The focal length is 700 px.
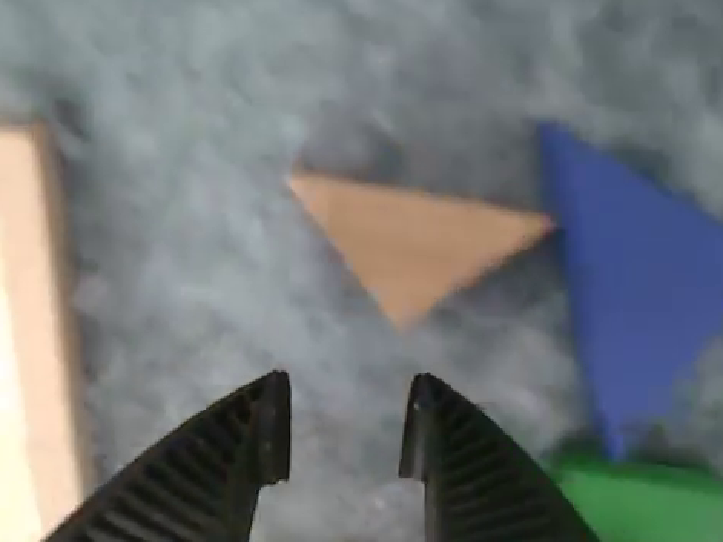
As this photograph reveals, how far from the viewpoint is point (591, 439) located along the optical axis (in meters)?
0.149

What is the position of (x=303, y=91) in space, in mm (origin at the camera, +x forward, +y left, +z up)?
(123, 10, 32)

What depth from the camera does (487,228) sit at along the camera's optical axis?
0.124 metres

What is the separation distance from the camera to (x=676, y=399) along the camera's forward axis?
0.482 feet

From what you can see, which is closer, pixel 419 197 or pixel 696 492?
pixel 419 197

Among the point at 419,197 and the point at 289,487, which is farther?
the point at 289,487

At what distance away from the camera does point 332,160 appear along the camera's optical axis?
0.128 meters

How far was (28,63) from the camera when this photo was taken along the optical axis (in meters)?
0.120

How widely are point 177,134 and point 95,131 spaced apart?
0.048 ft

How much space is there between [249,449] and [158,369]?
0.146ft

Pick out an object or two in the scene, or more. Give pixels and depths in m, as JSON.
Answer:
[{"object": "tray", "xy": [54, 318], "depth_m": 0.127}, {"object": "dark blue triangle", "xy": [636, 280], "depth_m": 0.128}, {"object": "tan triangle", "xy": [421, 240], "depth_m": 0.125}]

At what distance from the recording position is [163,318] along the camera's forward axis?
0.138 meters

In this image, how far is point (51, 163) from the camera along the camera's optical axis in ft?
0.407

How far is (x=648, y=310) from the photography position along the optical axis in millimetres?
130

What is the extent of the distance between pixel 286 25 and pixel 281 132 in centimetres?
1.8

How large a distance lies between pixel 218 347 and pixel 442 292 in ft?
0.155

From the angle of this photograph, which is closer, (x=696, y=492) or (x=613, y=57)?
(x=613, y=57)

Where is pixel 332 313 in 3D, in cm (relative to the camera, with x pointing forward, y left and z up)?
(13.9, 0.6, -0.9)
